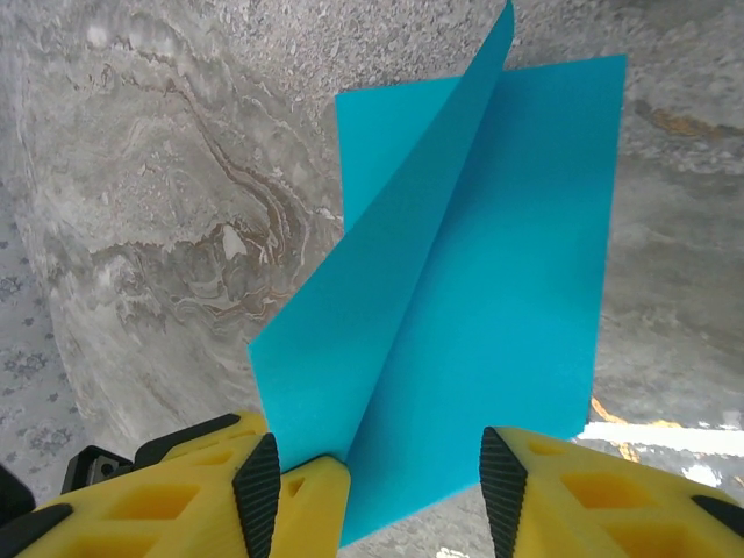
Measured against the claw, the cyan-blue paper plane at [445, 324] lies right.
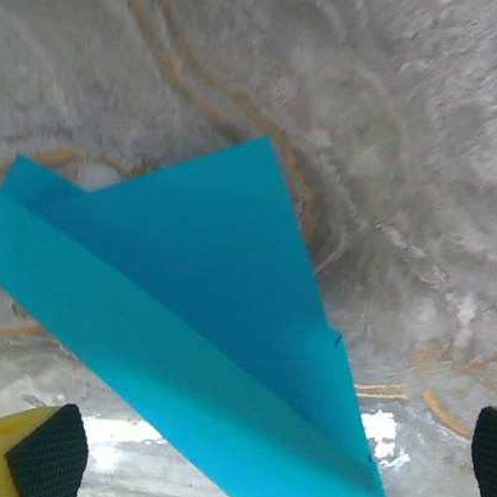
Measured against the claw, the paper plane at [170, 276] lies left.
